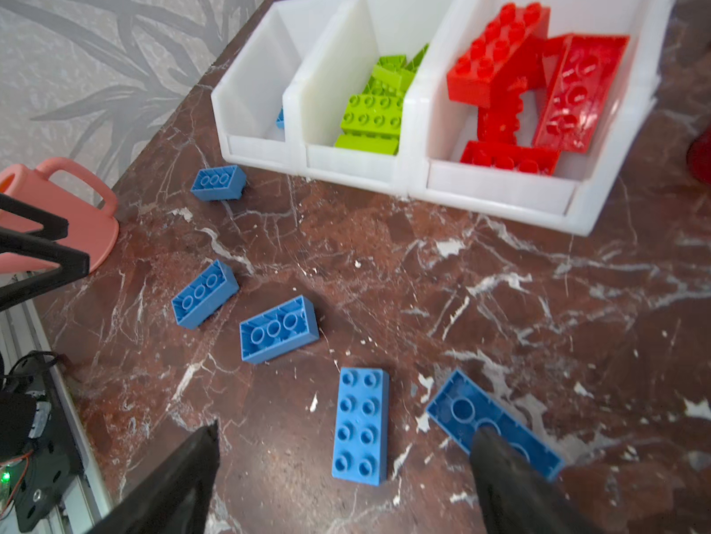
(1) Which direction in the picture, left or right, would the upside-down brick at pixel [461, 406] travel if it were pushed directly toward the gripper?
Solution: left
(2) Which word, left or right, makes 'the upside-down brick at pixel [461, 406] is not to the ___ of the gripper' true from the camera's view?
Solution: left
